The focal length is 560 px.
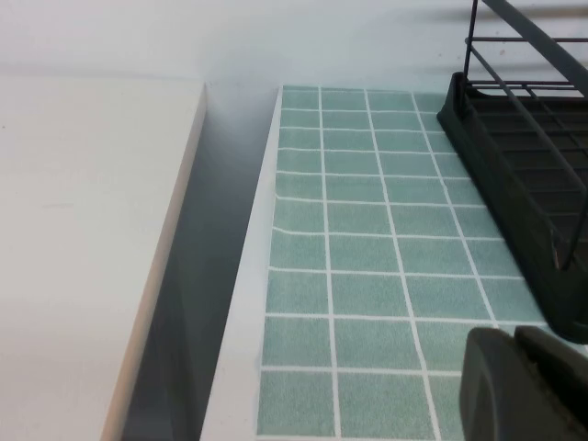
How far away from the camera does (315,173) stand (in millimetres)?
501

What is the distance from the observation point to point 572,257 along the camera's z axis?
1.137 feet

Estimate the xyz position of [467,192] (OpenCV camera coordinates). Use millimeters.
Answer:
(144, -28, 473)

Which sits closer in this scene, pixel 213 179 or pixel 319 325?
pixel 319 325

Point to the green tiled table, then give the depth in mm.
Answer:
(368, 248), 414 mm

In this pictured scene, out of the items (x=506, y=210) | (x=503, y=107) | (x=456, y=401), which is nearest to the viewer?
(x=456, y=401)

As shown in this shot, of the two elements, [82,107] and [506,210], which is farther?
[82,107]

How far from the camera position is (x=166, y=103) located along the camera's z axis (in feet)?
2.021

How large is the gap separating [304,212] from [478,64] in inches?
11.65

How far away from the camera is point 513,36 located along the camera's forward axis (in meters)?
0.593

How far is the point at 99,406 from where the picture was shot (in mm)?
307

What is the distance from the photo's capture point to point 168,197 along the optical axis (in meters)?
0.470

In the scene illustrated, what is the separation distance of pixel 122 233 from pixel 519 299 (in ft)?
0.951

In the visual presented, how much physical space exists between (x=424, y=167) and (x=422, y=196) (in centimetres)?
4.7

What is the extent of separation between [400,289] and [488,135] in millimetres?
175

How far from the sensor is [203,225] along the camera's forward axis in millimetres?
764

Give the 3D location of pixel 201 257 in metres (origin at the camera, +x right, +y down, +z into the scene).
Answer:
(-0.135, 0.046, 0.796)

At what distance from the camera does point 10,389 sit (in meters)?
0.317
